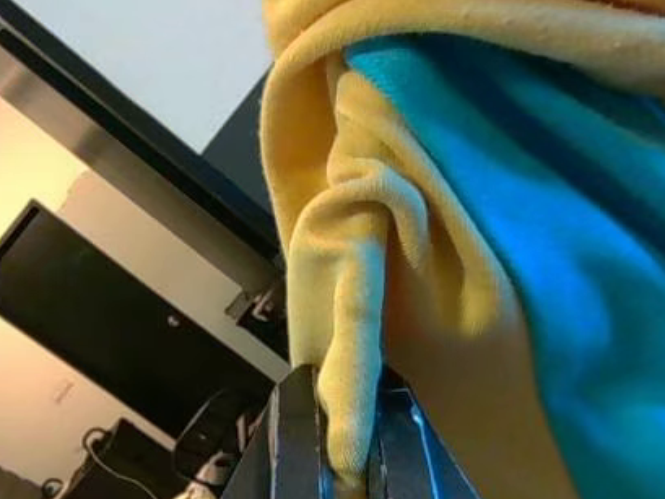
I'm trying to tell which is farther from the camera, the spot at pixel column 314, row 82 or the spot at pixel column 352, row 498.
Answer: In this photo, of the spot at pixel column 314, row 82 and the spot at pixel column 352, row 498, the more distant one is the spot at pixel column 314, row 82.
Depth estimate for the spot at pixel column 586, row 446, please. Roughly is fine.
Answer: The distance between the lens and the spot at pixel column 586, row 446 is 107 millimetres.
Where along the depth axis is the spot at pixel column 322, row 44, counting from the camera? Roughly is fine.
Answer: Relative to the camera, the spot at pixel column 322, row 44 sits at a depth of 95 millimetres.
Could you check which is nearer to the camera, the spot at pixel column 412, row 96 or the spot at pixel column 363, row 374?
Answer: In the depth comparison of the spot at pixel column 412, row 96 and the spot at pixel column 363, row 374, the closer one is the spot at pixel column 363, row 374.
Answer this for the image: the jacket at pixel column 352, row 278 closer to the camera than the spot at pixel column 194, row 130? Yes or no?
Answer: yes
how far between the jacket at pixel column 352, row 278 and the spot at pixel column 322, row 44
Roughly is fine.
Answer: Straight-line distance, the jacket at pixel column 352, row 278 to the spot at pixel column 322, row 44: 34 millimetres.
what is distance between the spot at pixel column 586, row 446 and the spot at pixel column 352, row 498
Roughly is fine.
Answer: Measured in 3D, the distance from the spot at pixel column 586, row 446 to the spot at pixel column 352, row 498 is 49 millimetres.
